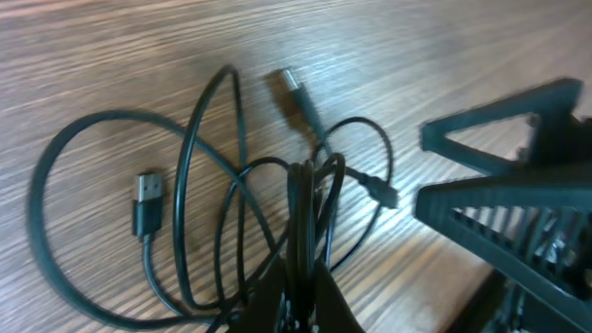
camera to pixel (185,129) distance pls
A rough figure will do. 0.16 meters
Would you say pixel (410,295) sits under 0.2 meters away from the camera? No
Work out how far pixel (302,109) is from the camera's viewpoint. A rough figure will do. 0.20 meters
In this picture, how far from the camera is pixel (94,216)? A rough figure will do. 0.15 meters
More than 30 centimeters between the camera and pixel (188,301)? No
